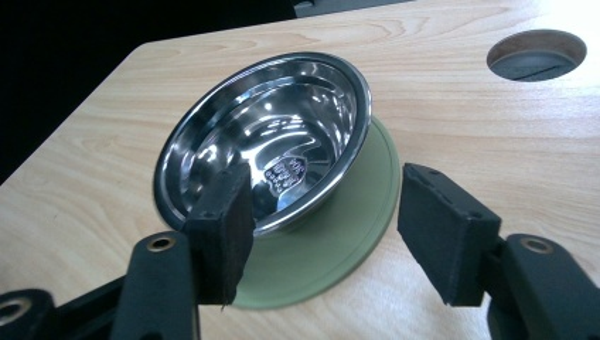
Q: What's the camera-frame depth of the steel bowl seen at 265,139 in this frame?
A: roughly 224 millimeters
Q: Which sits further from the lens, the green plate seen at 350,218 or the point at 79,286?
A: the point at 79,286
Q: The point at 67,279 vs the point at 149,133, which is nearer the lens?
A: the point at 67,279
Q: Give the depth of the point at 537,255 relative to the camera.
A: roughly 63 millimeters
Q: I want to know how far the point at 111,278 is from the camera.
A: roughly 226 millimeters
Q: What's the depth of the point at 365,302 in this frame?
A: roughly 148 millimeters
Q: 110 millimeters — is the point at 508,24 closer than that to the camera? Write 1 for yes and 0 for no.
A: 0
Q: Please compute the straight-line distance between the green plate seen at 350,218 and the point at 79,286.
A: roughly 215 millimeters
